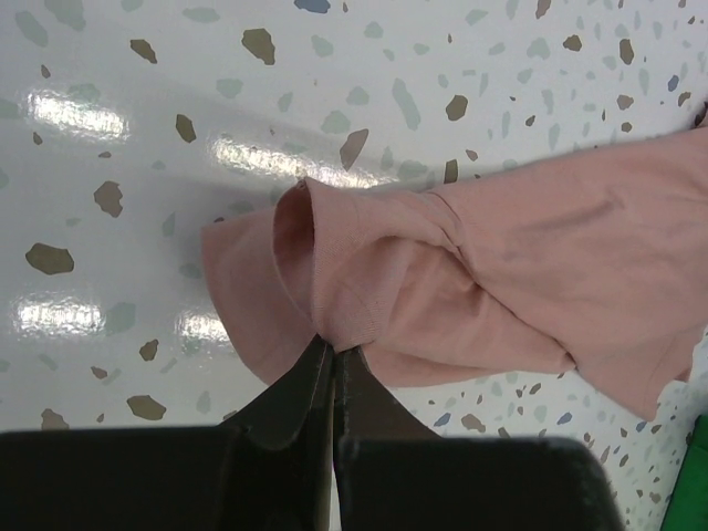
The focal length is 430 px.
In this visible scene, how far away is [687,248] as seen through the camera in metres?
0.366

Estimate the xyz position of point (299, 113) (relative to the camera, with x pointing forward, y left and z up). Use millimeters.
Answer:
(239, 34, 86)

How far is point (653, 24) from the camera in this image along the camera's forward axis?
348 mm

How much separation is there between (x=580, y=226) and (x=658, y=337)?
0.158 m

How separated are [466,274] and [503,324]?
5.5 cm

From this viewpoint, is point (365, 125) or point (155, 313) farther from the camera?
point (365, 125)

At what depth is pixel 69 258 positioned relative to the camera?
0.671 feet

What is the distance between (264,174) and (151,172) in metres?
0.057

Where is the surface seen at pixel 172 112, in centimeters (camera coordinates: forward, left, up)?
(21.1, 9.3, 7.7)

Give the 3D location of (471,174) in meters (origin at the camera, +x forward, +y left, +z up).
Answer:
(0.299, -0.077, 0.066)

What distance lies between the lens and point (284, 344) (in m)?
0.181

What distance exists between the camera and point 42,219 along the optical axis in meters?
0.197

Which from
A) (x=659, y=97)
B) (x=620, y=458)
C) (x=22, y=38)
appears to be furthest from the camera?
(x=620, y=458)

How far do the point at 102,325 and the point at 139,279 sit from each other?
0.030 metres

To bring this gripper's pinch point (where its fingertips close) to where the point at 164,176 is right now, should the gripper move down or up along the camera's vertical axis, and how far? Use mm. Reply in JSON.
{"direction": "up", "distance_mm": 71}

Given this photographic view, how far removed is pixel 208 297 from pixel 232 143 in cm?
8.4

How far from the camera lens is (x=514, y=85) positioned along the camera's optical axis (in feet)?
0.983

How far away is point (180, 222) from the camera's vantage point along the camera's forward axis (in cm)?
22.3

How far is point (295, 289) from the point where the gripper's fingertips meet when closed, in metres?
0.025

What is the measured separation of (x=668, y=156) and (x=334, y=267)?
13.80 inches

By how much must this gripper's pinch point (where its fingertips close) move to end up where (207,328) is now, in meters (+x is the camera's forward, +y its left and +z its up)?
(0.092, 0.078, -0.009)

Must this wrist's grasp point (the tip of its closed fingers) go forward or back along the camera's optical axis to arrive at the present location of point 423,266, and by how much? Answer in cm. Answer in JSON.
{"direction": "forward", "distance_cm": 11.4}

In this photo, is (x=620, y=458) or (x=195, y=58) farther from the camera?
(x=620, y=458)

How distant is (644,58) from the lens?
0.351 meters

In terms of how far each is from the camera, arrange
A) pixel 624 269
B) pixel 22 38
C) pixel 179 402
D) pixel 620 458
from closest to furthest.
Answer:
pixel 22 38 < pixel 179 402 < pixel 624 269 < pixel 620 458

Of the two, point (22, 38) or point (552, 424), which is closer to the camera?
point (22, 38)

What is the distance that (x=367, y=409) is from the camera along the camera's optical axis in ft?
0.268
